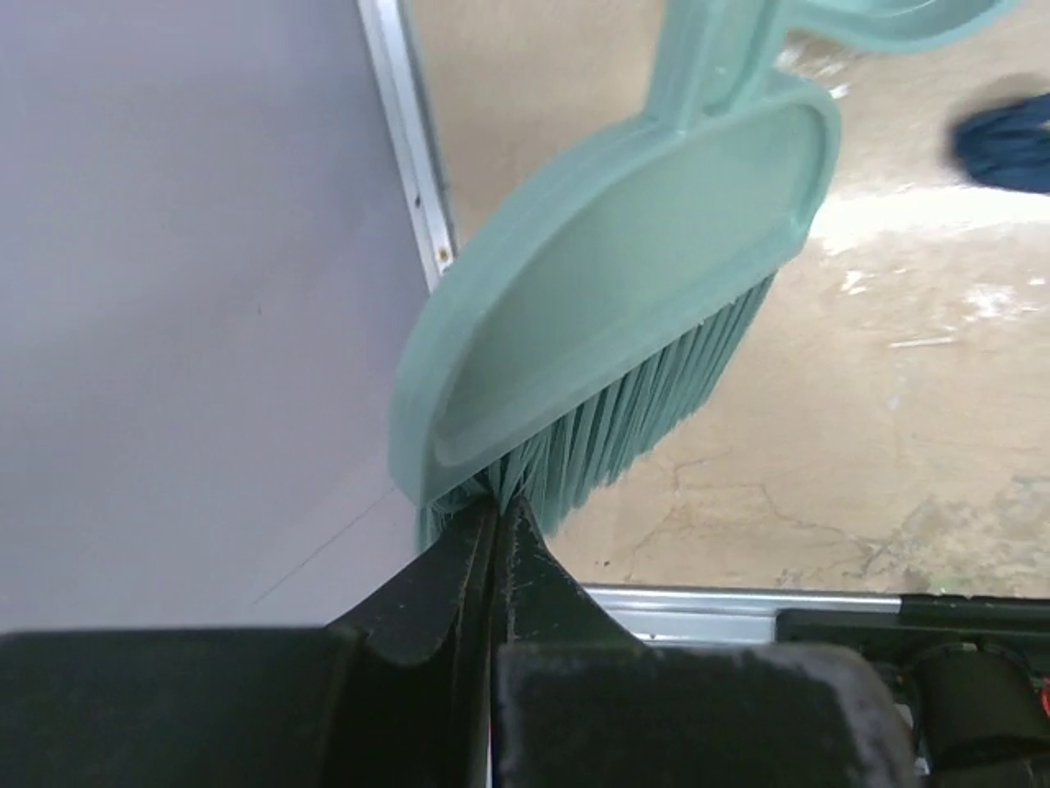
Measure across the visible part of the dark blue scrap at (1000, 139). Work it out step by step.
Physical span ≈ 2.7 cm
Edge pixels: (1000, 109), (1000, 187)
Span in the image = 187 − 109 = 78 px
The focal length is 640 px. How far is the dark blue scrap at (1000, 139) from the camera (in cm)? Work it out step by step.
Distance from the camera = focal length × physical span / span in the image = 640 × 2.7 / 78 = 22.2 cm
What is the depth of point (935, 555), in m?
0.346
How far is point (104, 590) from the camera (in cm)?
16.6
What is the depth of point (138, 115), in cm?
17.9
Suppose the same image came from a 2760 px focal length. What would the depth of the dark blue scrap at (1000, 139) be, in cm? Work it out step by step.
Distance from the camera = focal length × physical span / span in the image = 2760 × 2.7 / 78 = 95.5 cm
